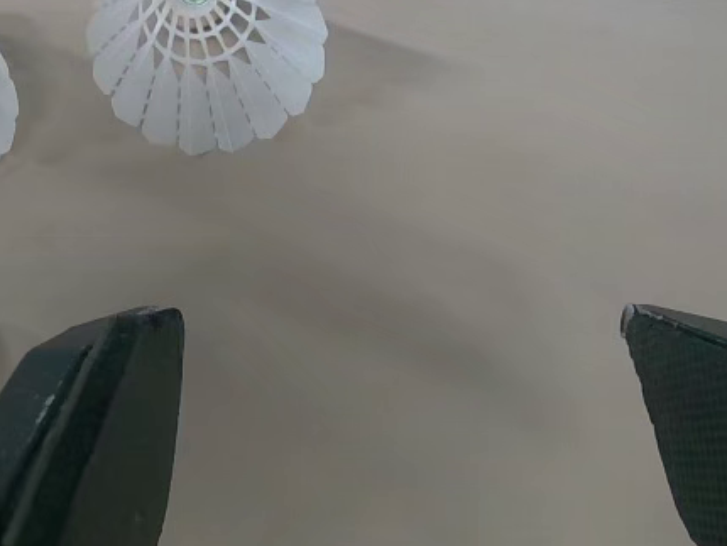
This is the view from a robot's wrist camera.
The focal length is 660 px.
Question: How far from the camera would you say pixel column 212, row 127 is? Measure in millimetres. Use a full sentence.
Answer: Pixel column 212, row 127 sits 189 millimetres from the camera.

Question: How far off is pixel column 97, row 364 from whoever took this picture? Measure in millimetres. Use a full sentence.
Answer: In camera coordinates, pixel column 97, row 364 has a depth of 69 millimetres.

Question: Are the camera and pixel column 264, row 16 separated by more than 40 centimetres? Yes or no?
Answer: No

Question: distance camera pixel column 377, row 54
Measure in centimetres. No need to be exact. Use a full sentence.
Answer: Along the camera's viewing axis, pixel column 377, row 54 is 21 centimetres out.

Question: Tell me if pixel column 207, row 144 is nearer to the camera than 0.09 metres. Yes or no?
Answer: No

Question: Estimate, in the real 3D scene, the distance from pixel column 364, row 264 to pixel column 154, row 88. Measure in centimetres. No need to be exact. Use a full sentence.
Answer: The Euclidean distance from pixel column 364, row 264 to pixel column 154, row 88 measures 8 centimetres.

